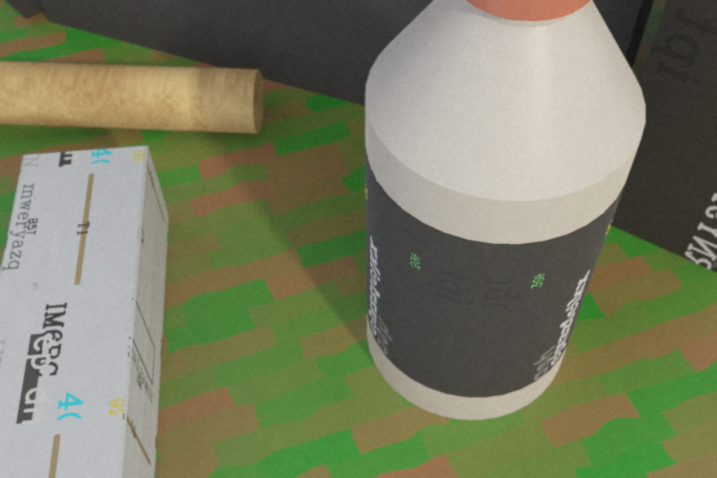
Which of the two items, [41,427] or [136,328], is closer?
[41,427]

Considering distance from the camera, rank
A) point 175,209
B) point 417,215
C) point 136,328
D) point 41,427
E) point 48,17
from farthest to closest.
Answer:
point 48,17
point 175,209
point 136,328
point 41,427
point 417,215

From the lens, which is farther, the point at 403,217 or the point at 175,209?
the point at 175,209

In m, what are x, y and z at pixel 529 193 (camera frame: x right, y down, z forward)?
(0.037, -0.010, 0.181)

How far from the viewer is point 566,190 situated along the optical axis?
0.182 m

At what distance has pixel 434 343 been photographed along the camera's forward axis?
23.5cm

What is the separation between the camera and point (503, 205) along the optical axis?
0.183 metres

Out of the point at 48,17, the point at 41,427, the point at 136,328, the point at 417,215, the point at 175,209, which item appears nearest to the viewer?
the point at 417,215

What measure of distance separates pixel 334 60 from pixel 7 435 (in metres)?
0.188

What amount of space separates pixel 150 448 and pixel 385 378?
7.6 centimetres

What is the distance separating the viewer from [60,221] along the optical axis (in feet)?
0.872

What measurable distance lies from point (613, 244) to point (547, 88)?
5.76 inches

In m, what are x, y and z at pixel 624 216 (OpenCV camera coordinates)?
(0.095, -0.008, 0.304)

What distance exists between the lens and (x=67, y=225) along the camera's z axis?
26.5cm

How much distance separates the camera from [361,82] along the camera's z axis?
342 mm

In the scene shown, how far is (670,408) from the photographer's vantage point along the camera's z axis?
0.875ft

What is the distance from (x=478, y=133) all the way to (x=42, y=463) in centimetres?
13.8

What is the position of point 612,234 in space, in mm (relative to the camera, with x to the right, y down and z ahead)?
(92, -2, 309)

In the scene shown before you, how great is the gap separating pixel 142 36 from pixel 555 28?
0.807 feet

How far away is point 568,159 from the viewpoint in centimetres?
18.0

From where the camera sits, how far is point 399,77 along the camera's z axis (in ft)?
0.624
